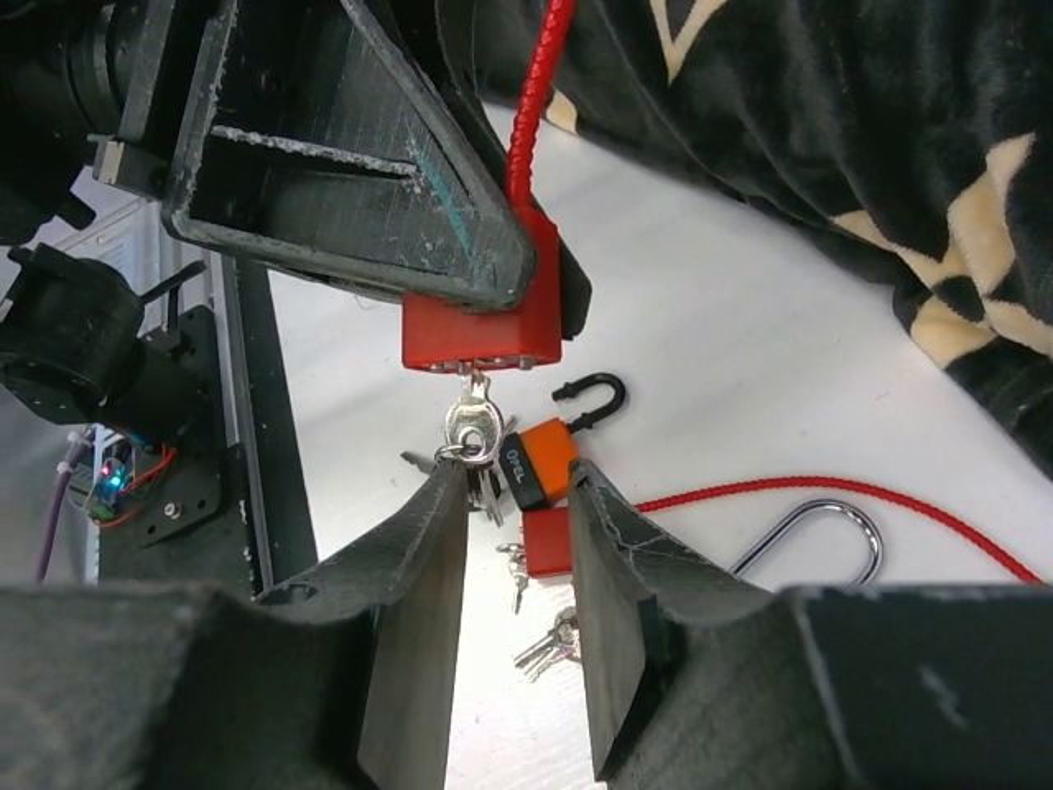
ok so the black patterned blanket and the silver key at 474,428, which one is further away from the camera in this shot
black patterned blanket
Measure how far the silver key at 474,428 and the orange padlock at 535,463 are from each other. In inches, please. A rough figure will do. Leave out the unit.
8
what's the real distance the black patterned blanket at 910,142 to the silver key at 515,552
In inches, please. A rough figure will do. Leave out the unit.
11
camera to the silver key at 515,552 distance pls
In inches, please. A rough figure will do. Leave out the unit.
14
